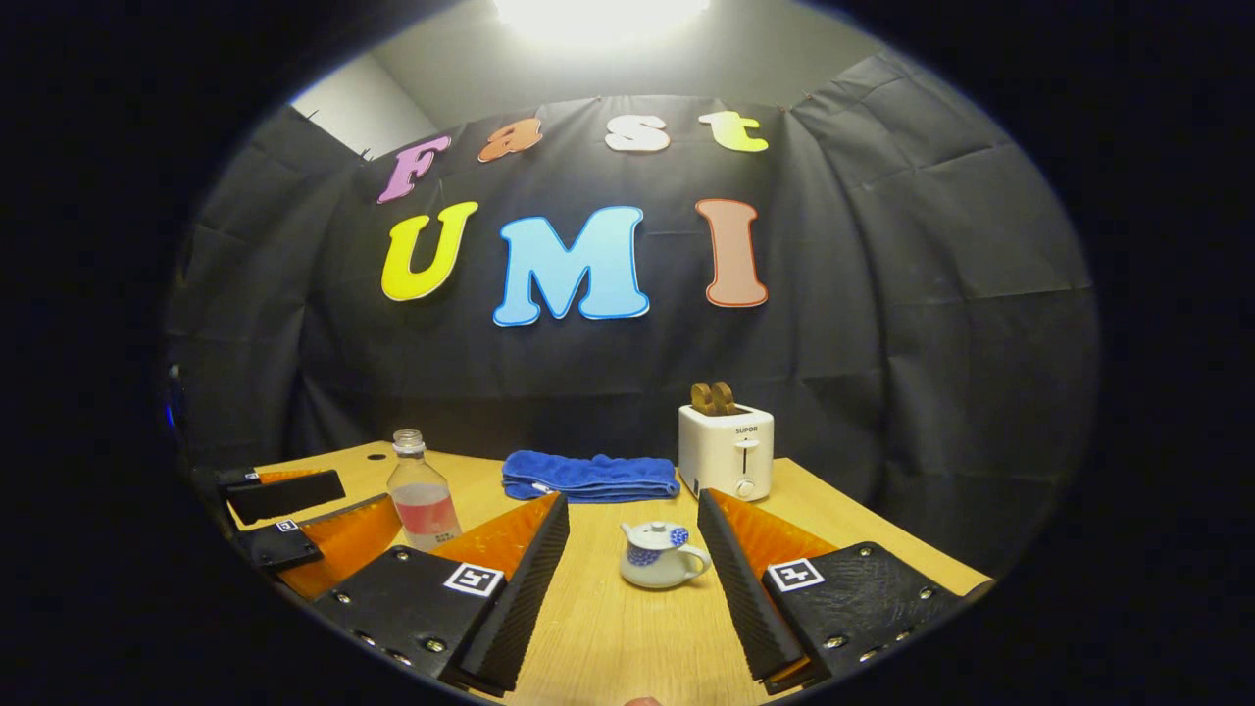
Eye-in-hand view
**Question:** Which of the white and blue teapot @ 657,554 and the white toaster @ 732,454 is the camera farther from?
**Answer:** white toaster

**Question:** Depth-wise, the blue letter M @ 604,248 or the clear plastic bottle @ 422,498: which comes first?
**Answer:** clear plastic bottle

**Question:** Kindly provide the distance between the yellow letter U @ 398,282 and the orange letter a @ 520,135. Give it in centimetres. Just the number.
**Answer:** 65.5

